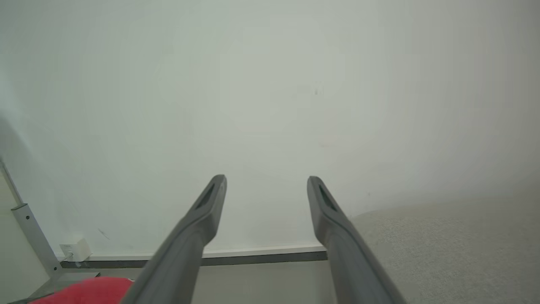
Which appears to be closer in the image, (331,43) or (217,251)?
(331,43)

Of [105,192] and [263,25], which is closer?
[263,25]

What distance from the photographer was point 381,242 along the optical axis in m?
0.355

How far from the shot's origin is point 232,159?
669 mm

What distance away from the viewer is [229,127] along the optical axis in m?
0.637

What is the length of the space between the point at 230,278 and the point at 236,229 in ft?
0.585

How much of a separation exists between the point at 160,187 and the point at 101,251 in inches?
17.61

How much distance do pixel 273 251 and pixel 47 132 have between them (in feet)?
3.002

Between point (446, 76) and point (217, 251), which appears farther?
point (217, 251)

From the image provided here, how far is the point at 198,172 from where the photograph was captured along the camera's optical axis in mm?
695

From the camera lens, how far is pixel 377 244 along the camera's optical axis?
0.356 m

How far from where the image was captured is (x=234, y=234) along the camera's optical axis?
0.767 meters

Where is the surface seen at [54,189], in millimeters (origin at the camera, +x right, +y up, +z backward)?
(-836, -84, -774)

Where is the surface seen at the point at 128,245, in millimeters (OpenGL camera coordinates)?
(-570, -314, -828)

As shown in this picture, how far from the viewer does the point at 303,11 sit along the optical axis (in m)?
0.520

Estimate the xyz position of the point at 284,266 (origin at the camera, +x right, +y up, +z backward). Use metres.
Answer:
(0.056, -0.366, -0.767)

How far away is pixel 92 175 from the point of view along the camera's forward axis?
736 millimetres

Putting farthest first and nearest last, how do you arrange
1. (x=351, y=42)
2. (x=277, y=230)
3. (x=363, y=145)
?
1. (x=277, y=230)
2. (x=363, y=145)
3. (x=351, y=42)

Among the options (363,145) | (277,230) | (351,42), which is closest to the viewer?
(351,42)

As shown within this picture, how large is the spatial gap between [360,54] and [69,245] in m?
1.232

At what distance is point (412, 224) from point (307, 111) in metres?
0.385

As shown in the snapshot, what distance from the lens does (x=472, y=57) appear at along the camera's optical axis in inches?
20.12

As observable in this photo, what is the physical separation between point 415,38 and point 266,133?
0.463m
